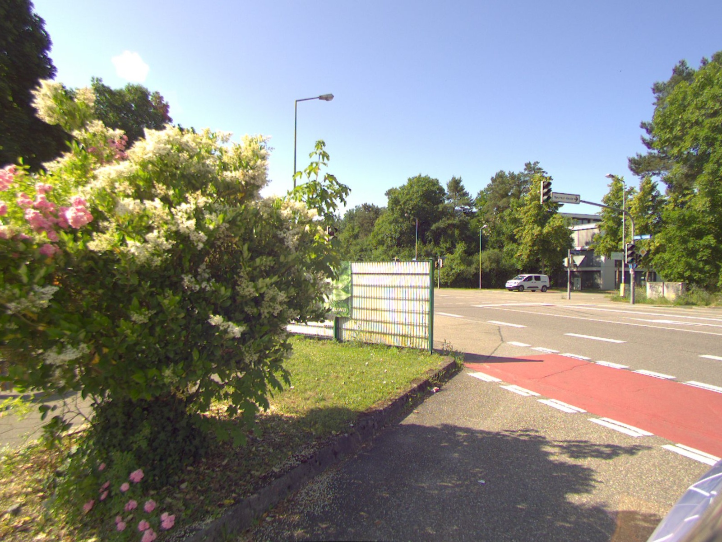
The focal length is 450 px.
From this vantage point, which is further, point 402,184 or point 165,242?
point 402,184

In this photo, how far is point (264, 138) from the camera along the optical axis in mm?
2747

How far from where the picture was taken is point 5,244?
1973 millimetres

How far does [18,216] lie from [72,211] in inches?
8.7

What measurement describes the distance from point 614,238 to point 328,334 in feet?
189

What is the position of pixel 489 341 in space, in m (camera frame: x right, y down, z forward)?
(2.54, 1.34, 9.00)

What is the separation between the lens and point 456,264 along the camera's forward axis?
184 ft

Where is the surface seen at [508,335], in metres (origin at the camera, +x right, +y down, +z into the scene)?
(3.27, 1.37, 10.08)

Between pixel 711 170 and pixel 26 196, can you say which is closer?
pixel 26 196

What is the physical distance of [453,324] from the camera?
38.7 ft

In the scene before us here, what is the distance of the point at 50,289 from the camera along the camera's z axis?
6.75 feet

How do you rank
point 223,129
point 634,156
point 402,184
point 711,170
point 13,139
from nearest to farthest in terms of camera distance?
1. point 223,129
2. point 13,139
3. point 711,170
4. point 634,156
5. point 402,184

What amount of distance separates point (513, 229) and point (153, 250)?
57500 millimetres

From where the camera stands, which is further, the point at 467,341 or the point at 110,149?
the point at 467,341

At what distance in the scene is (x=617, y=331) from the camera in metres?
10.4

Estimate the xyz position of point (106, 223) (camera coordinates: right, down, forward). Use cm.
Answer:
(-129, -23, 221)

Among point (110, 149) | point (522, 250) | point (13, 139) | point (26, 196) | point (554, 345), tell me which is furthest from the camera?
point (522, 250)

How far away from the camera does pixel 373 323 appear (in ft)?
26.4

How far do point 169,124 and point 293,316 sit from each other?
6808mm

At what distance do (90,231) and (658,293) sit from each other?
3468 centimetres

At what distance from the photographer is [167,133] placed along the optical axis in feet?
8.21

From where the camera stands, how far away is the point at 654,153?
35851mm

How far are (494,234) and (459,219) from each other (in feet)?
17.2
